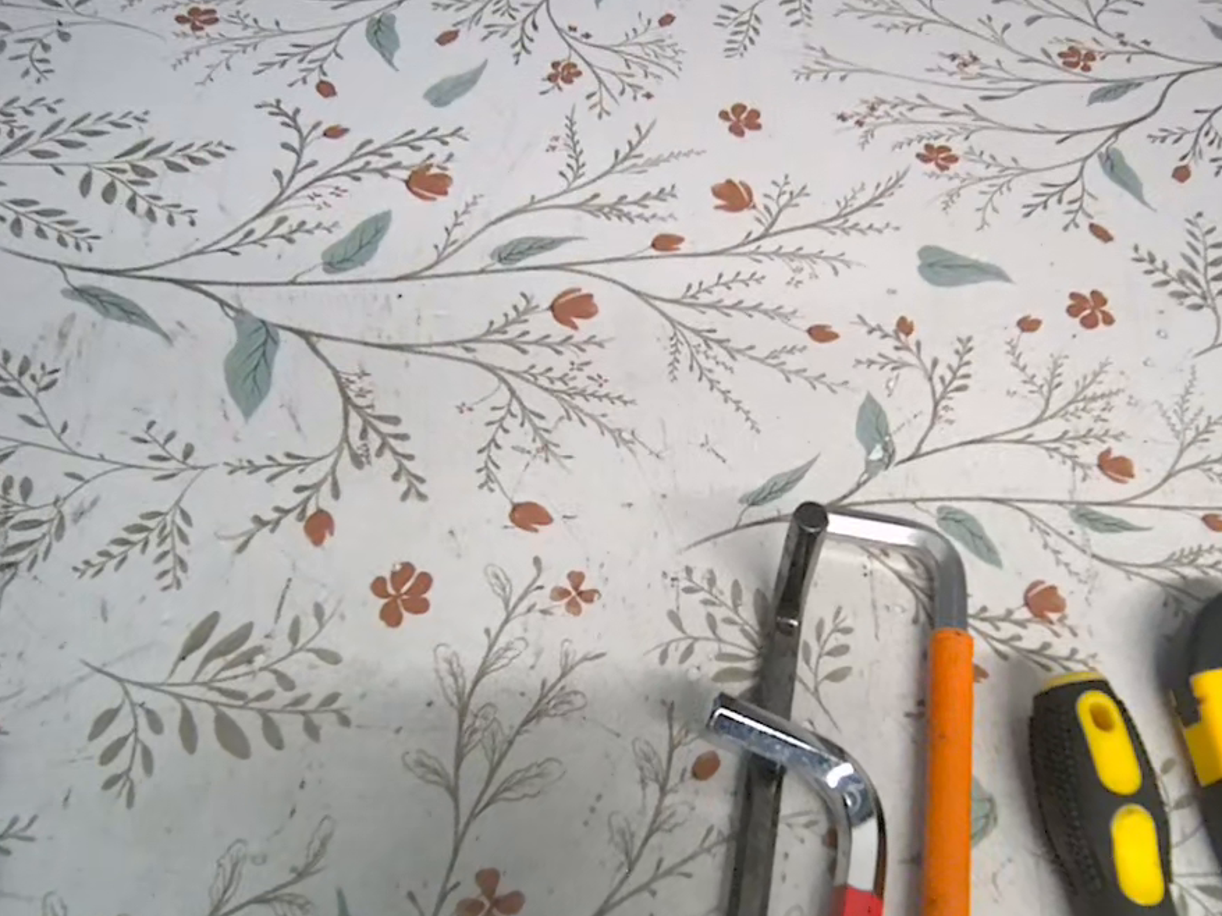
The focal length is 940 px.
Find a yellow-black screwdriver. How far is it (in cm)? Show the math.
Position in the image: (1087, 762)
Edges: (1069, 895), (1166, 865)
Size in pixels = √((1166 − 1069)² + (895 − 865)²) = 102 px
Actual size ≈ 2.1 cm
Depth = focal length × actual size ÷ size in pixels = 940 × 2.1 ÷ 102 = 19.4 cm
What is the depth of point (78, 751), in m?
0.224
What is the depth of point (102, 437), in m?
0.268
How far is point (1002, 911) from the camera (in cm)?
22.0
